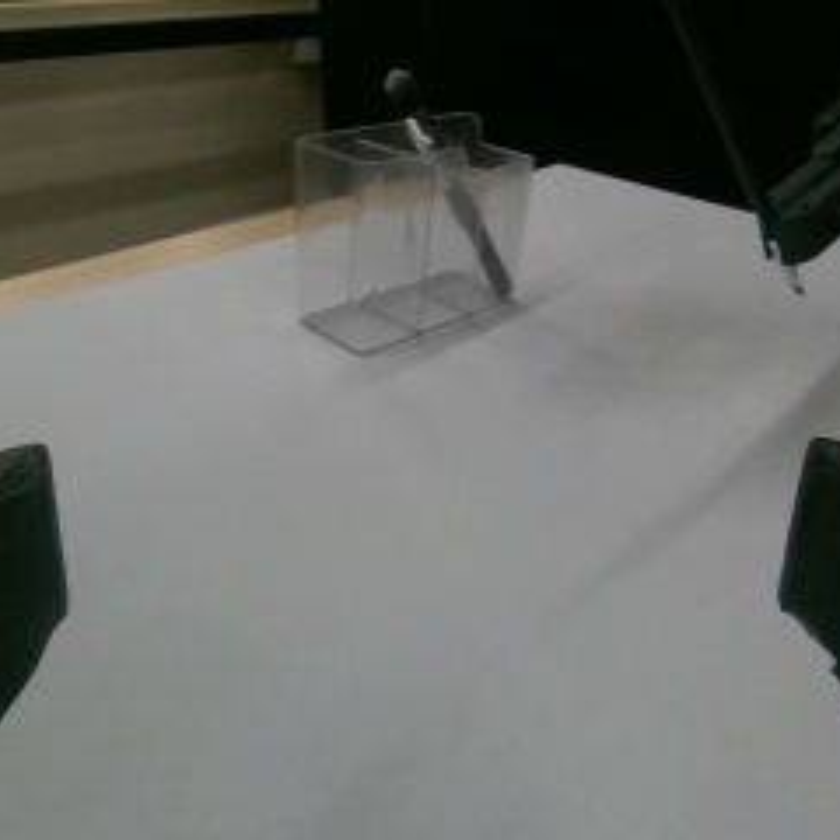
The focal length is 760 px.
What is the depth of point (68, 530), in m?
0.280
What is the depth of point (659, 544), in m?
0.282
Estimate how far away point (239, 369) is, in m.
0.385
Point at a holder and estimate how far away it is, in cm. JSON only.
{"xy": [411, 229], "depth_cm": 37.9}
